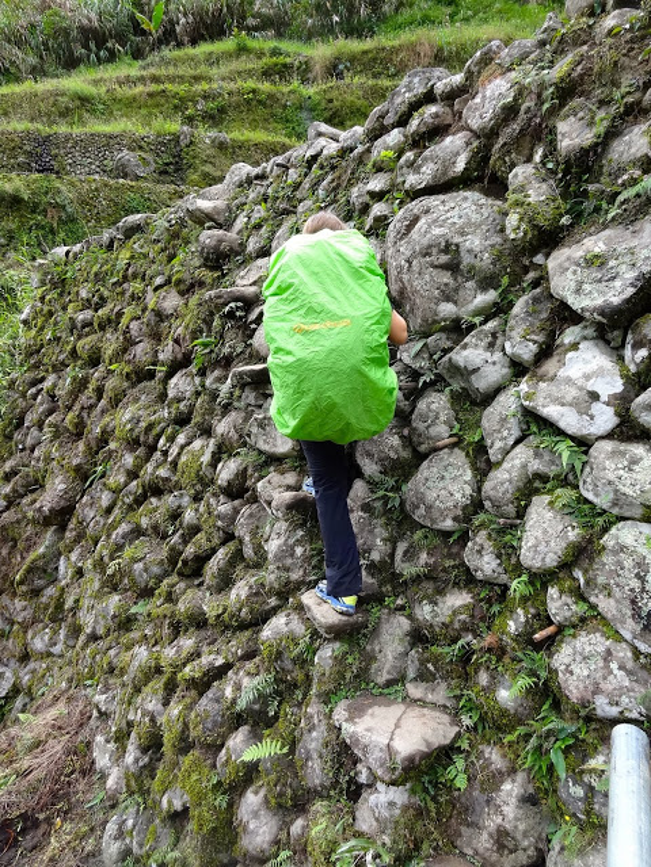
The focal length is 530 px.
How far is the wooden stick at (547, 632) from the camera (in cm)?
217.8
